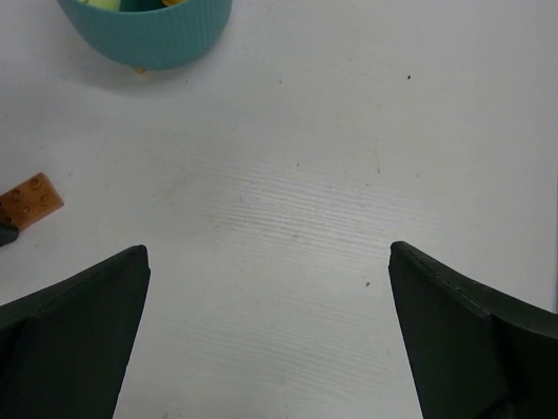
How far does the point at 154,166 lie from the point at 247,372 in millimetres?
186

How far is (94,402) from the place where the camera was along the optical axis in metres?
0.107

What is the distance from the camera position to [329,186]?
37.0cm

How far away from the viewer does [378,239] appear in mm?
364

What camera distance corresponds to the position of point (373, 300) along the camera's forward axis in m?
0.352

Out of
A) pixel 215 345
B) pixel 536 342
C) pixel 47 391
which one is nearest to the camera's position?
pixel 536 342

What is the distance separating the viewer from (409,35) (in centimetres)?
41.4

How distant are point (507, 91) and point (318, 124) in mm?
201

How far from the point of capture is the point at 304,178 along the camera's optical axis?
0.369 m

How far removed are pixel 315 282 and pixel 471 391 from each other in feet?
0.875

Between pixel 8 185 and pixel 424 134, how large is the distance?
368mm

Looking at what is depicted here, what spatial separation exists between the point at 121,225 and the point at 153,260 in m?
0.039

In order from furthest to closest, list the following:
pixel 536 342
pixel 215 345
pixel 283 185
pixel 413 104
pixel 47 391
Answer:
pixel 413 104 > pixel 283 185 > pixel 215 345 > pixel 47 391 > pixel 536 342

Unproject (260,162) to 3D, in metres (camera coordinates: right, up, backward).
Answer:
(-0.016, 0.042, -0.368)

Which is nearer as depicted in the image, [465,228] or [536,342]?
[536,342]

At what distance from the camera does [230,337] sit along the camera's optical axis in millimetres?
335

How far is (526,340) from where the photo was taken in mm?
65

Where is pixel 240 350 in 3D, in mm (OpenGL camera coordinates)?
(-30, -112, -333)

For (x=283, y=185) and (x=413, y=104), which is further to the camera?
(x=413, y=104)

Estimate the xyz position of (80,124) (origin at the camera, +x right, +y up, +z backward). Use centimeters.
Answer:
(-17.2, 7.4, -35.9)

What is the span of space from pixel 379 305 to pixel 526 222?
164 mm

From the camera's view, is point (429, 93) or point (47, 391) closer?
point (47, 391)

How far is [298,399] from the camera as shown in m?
0.330
